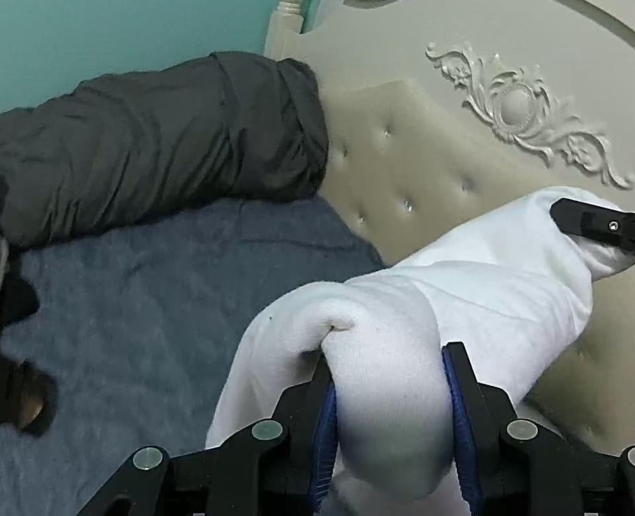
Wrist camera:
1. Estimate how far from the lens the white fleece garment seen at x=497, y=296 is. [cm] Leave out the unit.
13.8
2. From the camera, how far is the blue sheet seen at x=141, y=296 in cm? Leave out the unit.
64.6
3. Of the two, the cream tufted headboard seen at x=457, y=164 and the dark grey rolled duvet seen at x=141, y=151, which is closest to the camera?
cream tufted headboard
